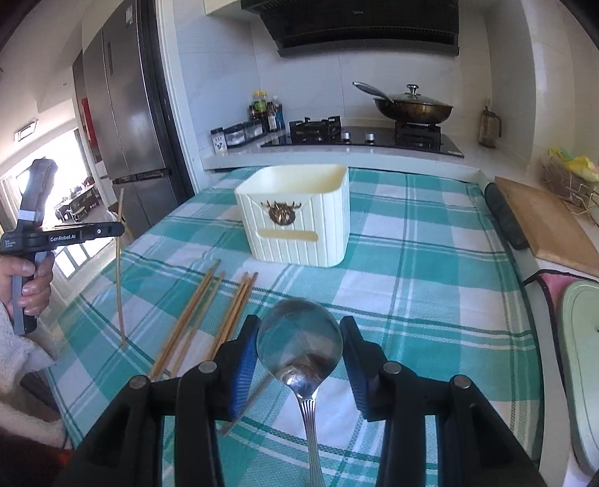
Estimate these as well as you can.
- Please tell me the depth of pixel (222, 455) as seen from the camera. Answer in centimeters. Digits only.
= 15.9
- Looking at this photo, what's the depth of pixel (132, 365) (centimeters)? Digits only.
= 24.8
- Depth reading at pixel (234, 201) (centimeters)? Digits only.
= 64.0
